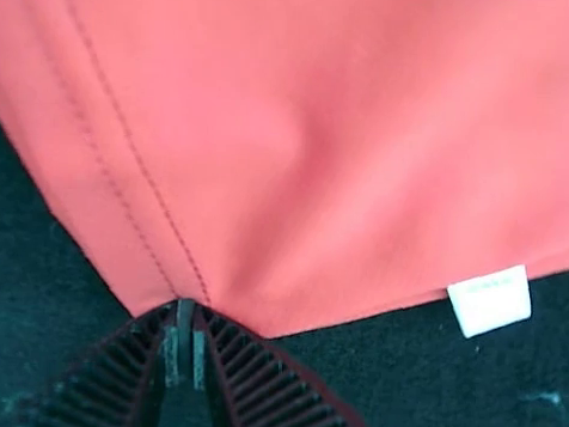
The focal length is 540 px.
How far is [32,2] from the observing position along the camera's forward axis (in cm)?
10.0

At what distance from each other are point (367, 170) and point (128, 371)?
65mm

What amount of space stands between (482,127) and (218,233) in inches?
2.48

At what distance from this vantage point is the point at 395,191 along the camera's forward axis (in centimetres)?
12.5

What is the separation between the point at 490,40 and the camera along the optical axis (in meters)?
0.117

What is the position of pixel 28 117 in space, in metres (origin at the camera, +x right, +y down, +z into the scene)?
(-0.052, -0.020, 0.108)

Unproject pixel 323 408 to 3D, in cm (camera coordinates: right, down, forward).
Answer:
(0.6, 3.2, 8.8)

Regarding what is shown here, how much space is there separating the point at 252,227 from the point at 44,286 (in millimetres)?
51

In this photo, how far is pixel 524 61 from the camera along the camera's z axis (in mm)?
121

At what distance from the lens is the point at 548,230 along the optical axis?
136mm

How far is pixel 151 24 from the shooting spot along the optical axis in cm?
10.5

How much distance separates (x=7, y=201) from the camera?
115 mm

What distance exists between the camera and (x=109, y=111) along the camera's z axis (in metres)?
0.108

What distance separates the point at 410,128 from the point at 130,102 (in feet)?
0.193

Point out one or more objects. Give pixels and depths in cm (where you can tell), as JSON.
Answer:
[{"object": "small white tag", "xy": [489, 302]}, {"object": "red shirt", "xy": [346, 124], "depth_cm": 11.9}]
